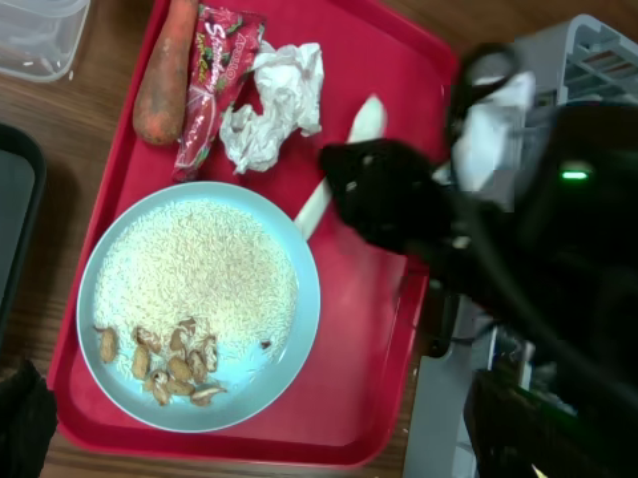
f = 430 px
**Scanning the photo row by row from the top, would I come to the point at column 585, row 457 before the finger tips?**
no

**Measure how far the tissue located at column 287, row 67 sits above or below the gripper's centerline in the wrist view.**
up: 1.8 inches

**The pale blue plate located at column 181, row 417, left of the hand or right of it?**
left

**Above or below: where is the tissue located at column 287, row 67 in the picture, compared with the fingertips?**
above

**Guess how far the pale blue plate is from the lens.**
12.6 inches

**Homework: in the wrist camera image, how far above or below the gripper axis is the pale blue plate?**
down: 7.4 inches

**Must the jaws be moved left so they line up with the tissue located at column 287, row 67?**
no

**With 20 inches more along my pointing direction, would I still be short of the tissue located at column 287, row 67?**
no

